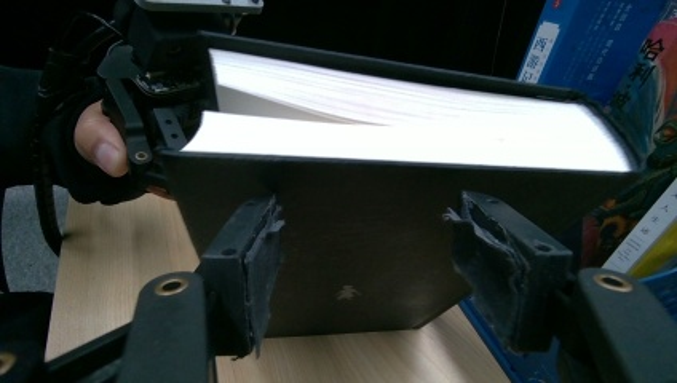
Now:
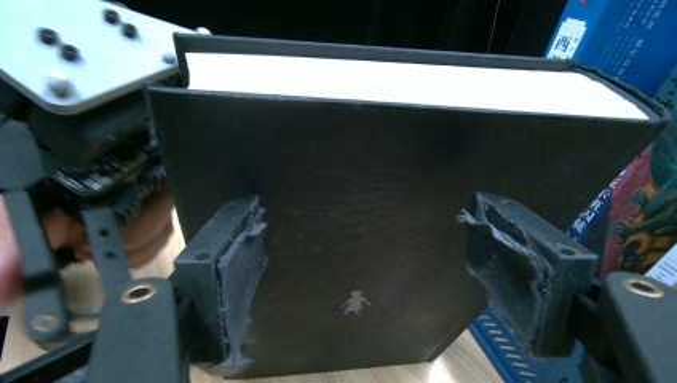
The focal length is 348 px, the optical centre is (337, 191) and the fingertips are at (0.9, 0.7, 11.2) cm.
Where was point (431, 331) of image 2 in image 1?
[418, 310]
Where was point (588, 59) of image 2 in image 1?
[563, 58]
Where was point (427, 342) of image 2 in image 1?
[414, 316]
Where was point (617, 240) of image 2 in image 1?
[593, 222]
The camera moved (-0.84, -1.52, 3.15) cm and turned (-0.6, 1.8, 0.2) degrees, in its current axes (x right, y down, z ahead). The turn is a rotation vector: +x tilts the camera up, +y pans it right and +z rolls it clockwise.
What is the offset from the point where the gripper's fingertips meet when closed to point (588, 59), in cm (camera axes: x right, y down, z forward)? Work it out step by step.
Same point in image 1: (563, 58)
Lens distortion: small
With the camera's turn undone = (563, 58) rotated by (0.6, -1.8, -0.2) degrees = (548, 56)
Parallax in x = 548 - 588 = -40 px
Pixels from centre = 548 - 337 = 211 px
Depth = (focal length * move right - pixels from centre * move ahead) / parallax = (348 * (-0.84) - 211 * 3.15) / (-40) = (-292.32 - 664.65) / (-40) = -956.97 / (-40) = 23.9 cm
Right of the camera ~ 17.4 cm
Down from the camera ~ -9.1 cm
Offset = (right, down, depth) - fingertips = (17.4, -9.1, 23.9) - (0.9, 0.7, 11.2) = (16.5, -9.8, 12.7) cm
Between the fingers? no
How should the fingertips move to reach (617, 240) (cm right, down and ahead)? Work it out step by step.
Same point in image 1: (593, 222)
Lens distortion: small
With the camera's turn undone = (593, 222) rotated by (0.6, -1.8, -0.2) degrees = (576, 217)
Parallax in x = 576 - 617 = -41 px
Pixels from centre = 576 - 337 = 239 px
Depth = (focal length * move right - pixels from centre * move ahead) / parallax = (348 * (-0.84) - 239 * 3.15) / (-41) = (-292.32 - 752.85) / (-41) = -1045.17 / (-41) = 25.5 cm
Right of the camera ~ 20.7 cm
Down from the camera ~ 3.6 cm
Offset = (right, down, depth) - fingertips = (20.7, 3.6, 25.5) - (0.9, 0.7, 11.2) = (19.8, 2.9, 14.3) cm
Between the fingers? no
